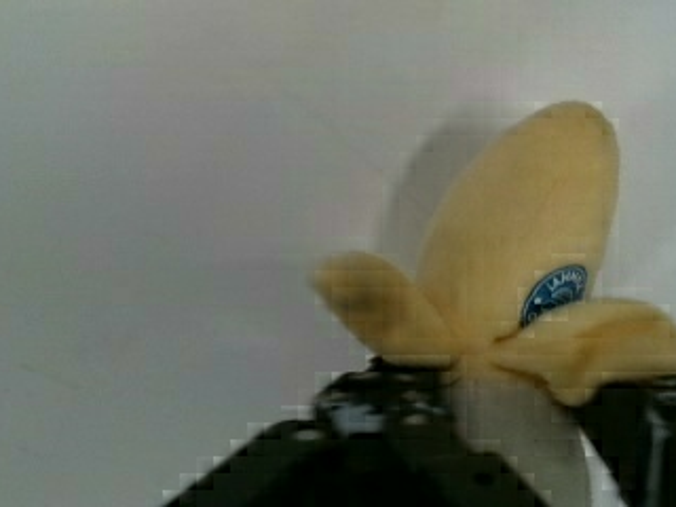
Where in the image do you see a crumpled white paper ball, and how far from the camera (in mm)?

There isn't a crumpled white paper ball in this view.

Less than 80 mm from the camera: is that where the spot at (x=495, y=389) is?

no

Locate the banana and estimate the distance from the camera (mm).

(x=522, y=275), 155 mm

